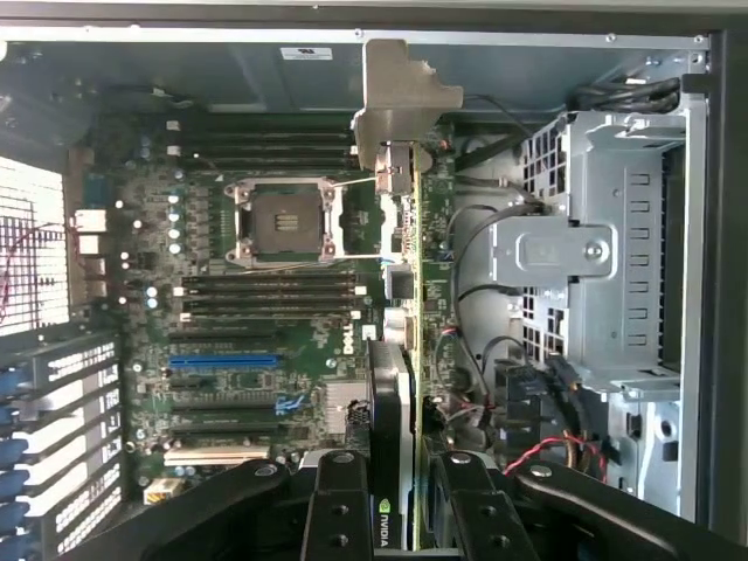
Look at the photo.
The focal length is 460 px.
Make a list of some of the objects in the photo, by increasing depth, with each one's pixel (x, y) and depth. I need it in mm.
1. black cable: [663, 96], 282 mm
2. black cable: [573, 395], 318 mm
3. black cable: [516, 210], 324 mm
4. green computer motherboard: [267, 358], 391 mm
5. black cable: [476, 157], 407 mm
6. black cable: [466, 180], 407 mm

